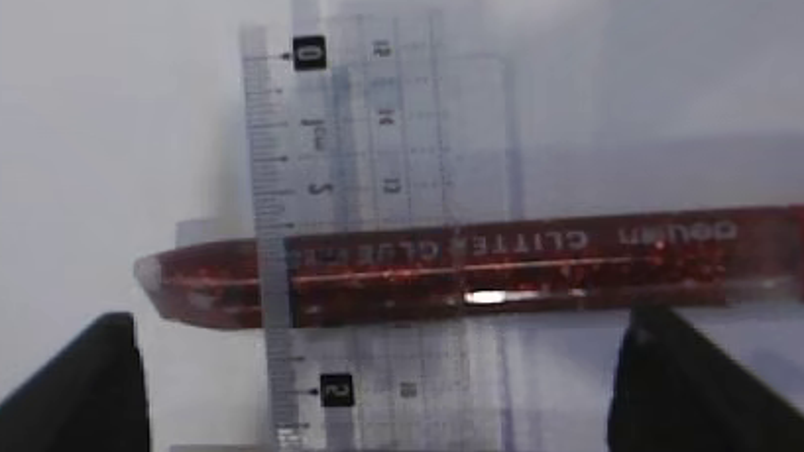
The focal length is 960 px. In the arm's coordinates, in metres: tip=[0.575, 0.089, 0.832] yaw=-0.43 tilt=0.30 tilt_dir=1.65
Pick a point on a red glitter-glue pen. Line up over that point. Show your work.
Red glitter-glue pen: at (576, 260)
Where the gripper would land: (395, 278)
Offset right in the picture ≈ 0.026 m
Offset up in the picture ≈ 0.003 m
Picture right, in the arm's axes = (cos(yaw), sin(yaw)) = (cos(-0.43), sin(-0.43)) = (0.909, -0.417)
Picture up, in the arm's axes = (-sin(yaw), cos(yaw)) = (0.417, 0.909)
Move = offset right × picture right + offset up × picture up = 0.026 × (0.909, -0.417) + 0.003 × (0.417, 0.909) = (0.025, -0.008) m
New position = tip + move = (0.575, 0.089) + (0.025, -0.008) = (0.600, 0.081) m
Distance to move = √(0.025² + (-0.008)²) = 0.026 m
Lined up already (within 0.02 m)? 0.026 ≥ 0.02, so no
